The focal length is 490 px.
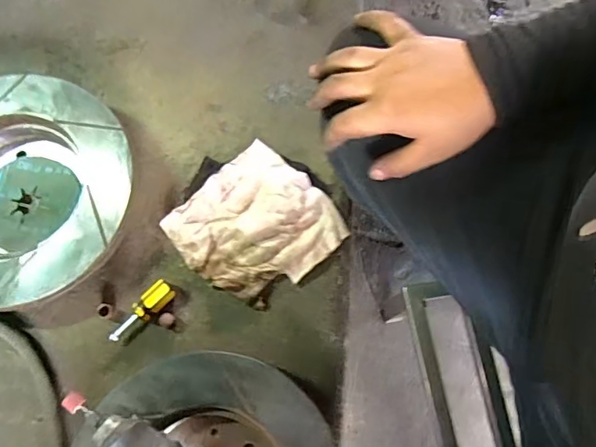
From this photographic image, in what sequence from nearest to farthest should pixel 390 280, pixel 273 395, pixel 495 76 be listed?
pixel 495 76
pixel 273 395
pixel 390 280

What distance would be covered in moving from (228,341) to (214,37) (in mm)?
375

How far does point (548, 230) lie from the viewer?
1.235 feet

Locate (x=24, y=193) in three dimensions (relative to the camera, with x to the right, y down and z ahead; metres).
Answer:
(-0.305, -0.033, 0.568)

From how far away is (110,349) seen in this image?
1.730ft

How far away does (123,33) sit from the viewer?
62.9 cm

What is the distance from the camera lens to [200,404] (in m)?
0.469

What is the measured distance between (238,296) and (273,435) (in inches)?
5.66

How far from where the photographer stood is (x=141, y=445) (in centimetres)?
42.3

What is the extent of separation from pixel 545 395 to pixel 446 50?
27.0 cm

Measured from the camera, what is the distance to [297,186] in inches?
21.49

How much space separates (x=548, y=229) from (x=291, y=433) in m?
0.291

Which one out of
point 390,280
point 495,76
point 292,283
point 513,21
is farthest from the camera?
point 513,21

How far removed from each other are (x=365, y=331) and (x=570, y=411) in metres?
0.423

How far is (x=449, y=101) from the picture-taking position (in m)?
0.328

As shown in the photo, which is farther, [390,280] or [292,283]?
[390,280]

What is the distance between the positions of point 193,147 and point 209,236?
0.374ft

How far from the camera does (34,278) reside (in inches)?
19.75

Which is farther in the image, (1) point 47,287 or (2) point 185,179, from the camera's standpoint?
(2) point 185,179

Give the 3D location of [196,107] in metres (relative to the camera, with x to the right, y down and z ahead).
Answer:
(-0.121, -0.140, 0.598)

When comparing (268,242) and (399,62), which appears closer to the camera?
(399,62)

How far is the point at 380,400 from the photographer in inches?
28.50

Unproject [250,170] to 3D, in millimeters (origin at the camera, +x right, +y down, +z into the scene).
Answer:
(-53, -61, 568)
